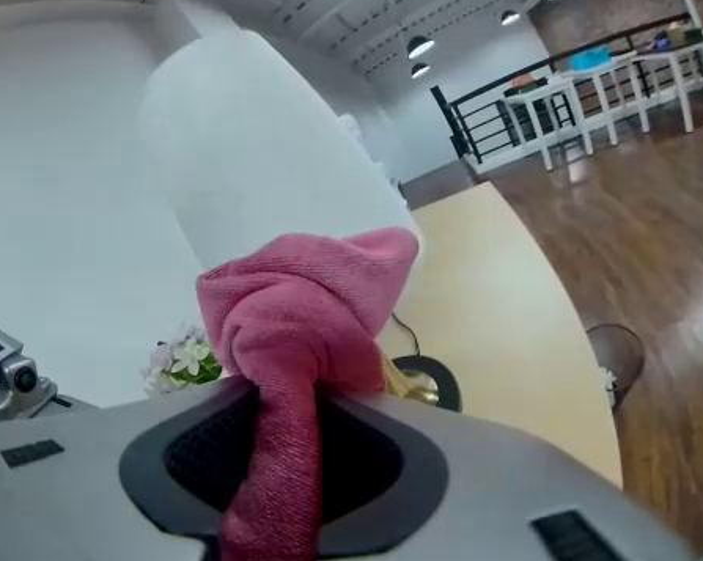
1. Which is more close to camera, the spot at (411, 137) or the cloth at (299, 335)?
cloth at (299, 335)
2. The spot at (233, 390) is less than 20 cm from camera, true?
Yes
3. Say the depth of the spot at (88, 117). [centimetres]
43.4
